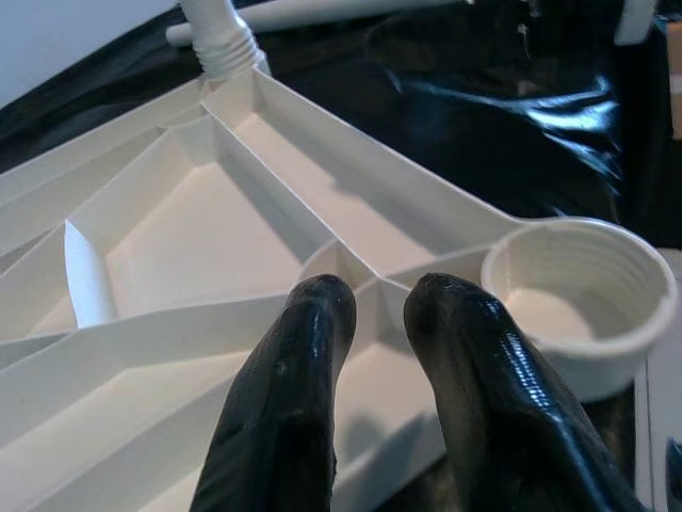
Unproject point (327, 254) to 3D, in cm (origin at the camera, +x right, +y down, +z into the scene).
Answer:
(-0.7, 0.0, 17.2)

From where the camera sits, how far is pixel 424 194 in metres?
0.194

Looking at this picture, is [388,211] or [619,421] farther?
[388,211]

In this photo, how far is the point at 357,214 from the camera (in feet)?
0.715

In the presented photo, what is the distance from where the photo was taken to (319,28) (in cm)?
43.6

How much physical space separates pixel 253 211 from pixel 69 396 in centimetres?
12.4

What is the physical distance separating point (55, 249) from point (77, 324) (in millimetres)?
75

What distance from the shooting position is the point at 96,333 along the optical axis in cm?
17.4

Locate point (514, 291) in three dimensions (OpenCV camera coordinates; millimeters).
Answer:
(61, 13, 154)

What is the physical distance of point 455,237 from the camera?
0.181 m

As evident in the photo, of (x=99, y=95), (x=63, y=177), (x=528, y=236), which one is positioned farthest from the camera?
(x=99, y=95)

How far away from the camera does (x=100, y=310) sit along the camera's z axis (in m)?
0.204

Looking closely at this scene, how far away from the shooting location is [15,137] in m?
0.455

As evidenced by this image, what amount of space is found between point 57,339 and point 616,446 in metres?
0.207

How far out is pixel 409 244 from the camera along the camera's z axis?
7.58 inches

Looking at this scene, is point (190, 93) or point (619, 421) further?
point (190, 93)

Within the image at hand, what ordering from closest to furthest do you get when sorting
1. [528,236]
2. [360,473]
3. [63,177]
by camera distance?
[360,473]
[528,236]
[63,177]

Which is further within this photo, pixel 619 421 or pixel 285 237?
pixel 285 237

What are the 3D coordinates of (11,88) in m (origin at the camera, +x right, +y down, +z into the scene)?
(-0.444, -0.221, 0.559)

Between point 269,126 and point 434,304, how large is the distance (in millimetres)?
263

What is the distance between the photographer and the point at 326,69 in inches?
14.43

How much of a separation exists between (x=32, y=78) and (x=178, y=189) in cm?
47.4

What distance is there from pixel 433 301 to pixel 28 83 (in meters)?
0.705
